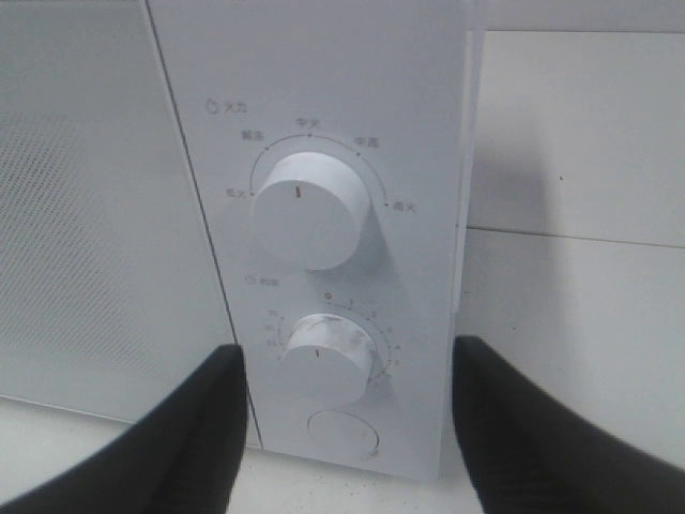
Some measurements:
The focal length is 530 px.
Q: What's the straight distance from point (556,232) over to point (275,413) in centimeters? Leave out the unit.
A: 31.3
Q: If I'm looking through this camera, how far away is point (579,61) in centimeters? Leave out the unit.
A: 79.8
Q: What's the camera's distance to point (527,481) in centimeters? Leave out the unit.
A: 8.0
